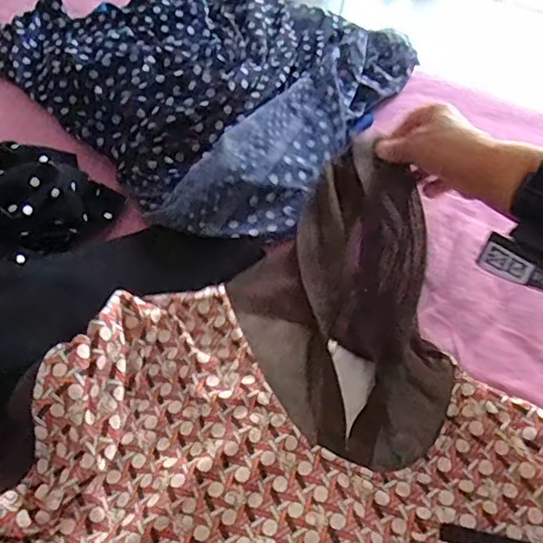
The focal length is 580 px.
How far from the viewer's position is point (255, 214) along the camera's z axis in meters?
0.560

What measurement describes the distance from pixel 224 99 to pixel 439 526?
1.442ft

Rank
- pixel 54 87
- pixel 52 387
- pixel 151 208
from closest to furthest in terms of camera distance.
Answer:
pixel 52 387, pixel 151 208, pixel 54 87

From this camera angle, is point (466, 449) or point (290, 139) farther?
point (290, 139)

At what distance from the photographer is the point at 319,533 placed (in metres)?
0.384

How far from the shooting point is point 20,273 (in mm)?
484

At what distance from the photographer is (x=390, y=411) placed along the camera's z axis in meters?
0.458

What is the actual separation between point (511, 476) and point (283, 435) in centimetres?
16.2

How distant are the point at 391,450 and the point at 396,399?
0.045 meters

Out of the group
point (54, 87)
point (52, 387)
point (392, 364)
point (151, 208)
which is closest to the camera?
point (52, 387)

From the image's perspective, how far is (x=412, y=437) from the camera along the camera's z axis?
43.9 cm

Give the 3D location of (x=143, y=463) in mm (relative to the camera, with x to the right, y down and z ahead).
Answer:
(-94, 140, 420)

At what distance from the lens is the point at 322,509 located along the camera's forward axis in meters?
0.392

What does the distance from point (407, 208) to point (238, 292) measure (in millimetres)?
172

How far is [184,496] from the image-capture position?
384 millimetres

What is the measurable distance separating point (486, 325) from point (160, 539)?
0.316 meters

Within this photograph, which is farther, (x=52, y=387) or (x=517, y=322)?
(x=517, y=322)

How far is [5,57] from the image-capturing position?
0.699 metres

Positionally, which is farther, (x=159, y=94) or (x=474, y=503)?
(x=159, y=94)

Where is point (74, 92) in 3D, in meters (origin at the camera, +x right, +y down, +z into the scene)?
(-0.217, -0.197, 0.637)

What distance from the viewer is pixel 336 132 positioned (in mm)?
646

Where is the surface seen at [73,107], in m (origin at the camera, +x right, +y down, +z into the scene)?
(-0.219, -0.180, 0.635)

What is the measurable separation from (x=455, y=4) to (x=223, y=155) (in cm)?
173.0
